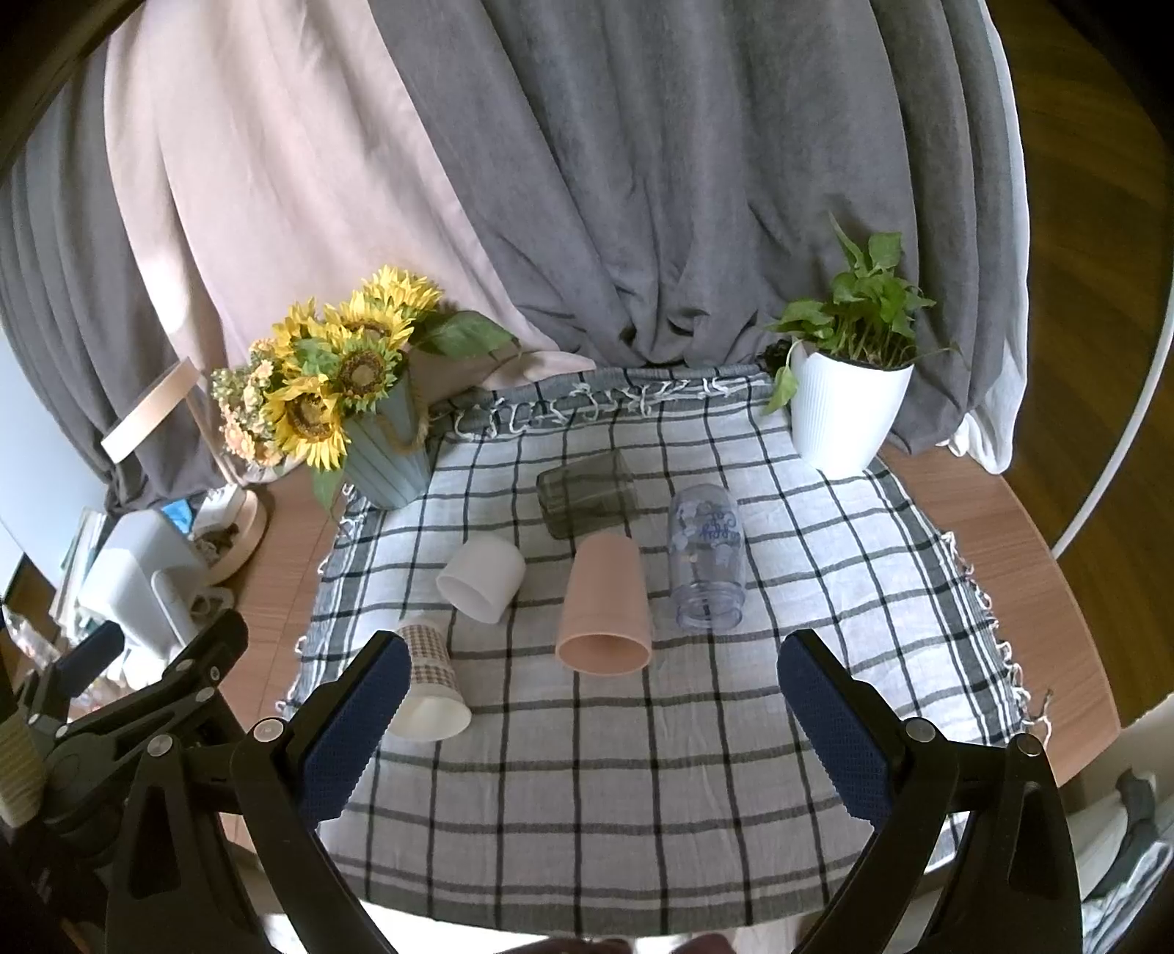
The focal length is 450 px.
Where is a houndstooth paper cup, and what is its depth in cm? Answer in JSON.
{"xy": [434, 710], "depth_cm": 31.5}
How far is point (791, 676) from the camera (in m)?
0.10
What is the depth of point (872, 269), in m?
0.35
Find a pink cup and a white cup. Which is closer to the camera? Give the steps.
Pink cup: pixel (605, 627), depth ≈ 31.5 cm
White cup: pixel (483, 574), depth ≈ 37.8 cm
Depths: 31.5 < 37.8
Closer: pink cup
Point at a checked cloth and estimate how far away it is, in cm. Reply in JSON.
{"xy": [662, 800], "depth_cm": 28.0}
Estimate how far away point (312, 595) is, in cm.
46.4
